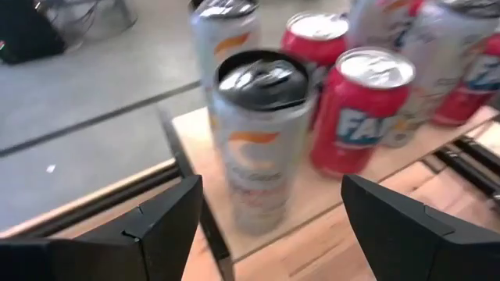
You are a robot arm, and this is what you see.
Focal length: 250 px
[request] For a vector drawn from the silver canned beverage seen at x=262, y=140 to the red can seen at x=359, y=110 in image coordinates, does its horizontal component point left or right?
[reply] right
[request] Which direction, right or left, must x grow across the image so that the red can seen at x=359, y=110 gets a larger x than the silver canned beverage seen at x=262, y=140?
[reply] right
